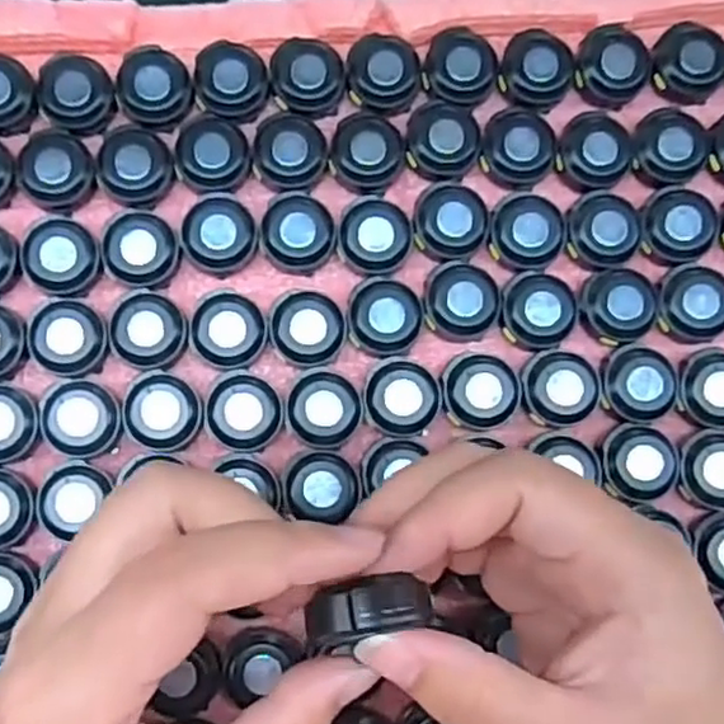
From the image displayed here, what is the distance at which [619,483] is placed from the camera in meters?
0.315

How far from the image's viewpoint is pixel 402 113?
0.336m

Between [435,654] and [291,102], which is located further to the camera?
[291,102]

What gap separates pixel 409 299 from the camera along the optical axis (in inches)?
12.49

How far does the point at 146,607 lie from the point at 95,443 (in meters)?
0.151

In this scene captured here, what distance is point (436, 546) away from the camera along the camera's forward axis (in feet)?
0.608

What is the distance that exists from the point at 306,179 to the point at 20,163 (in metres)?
0.111

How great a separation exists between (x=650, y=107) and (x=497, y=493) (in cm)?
22.6

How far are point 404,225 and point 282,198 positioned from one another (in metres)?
0.049

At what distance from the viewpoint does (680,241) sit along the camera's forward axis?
32.8 centimetres

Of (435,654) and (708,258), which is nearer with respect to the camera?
(435,654)

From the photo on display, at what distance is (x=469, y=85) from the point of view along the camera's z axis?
1.090ft

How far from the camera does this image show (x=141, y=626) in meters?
0.157

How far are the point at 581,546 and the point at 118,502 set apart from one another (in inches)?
4.12

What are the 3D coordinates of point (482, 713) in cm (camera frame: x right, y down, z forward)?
(2.7, 7.9, 17.9)

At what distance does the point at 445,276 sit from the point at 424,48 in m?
0.096

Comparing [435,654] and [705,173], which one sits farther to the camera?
[705,173]

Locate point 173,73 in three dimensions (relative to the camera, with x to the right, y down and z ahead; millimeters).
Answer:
(-75, -113, 325)

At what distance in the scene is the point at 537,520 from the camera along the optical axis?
0.185 m

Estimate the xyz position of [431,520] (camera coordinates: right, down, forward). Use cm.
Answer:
(1.6, 3.6, 18.6)

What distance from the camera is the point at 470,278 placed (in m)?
0.318
